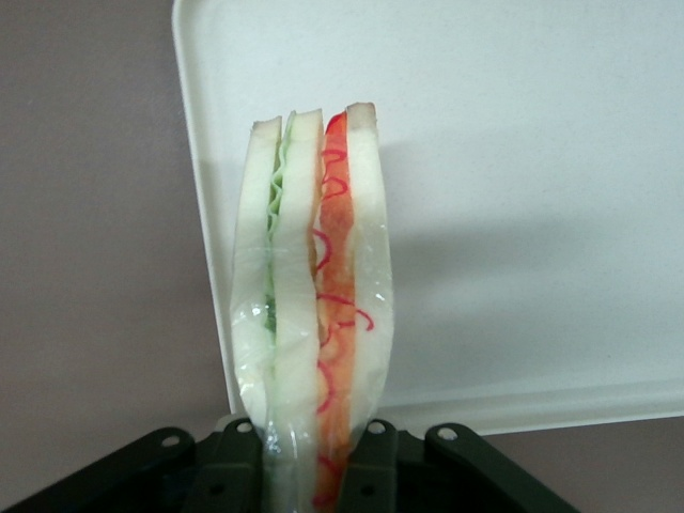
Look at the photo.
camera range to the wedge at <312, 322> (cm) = 11.4
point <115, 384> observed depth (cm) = 24.4
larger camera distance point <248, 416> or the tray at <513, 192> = tray at <513, 192>
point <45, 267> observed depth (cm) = 22.8
